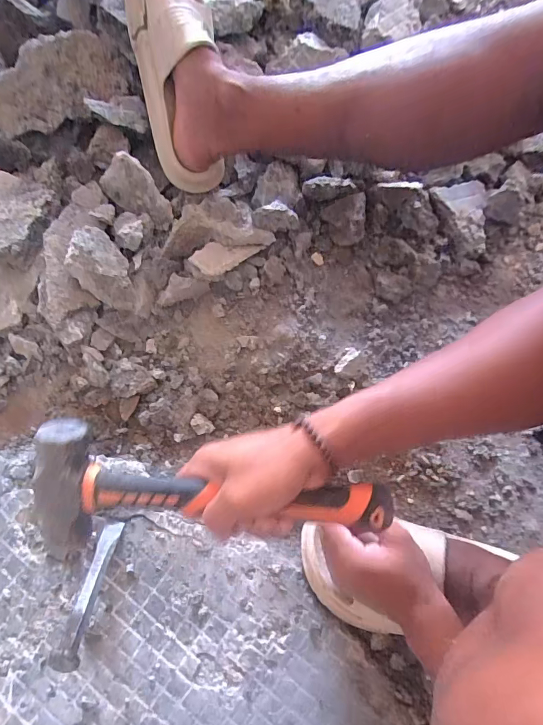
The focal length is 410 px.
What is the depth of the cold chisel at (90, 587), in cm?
40.6
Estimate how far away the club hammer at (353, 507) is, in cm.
33.8
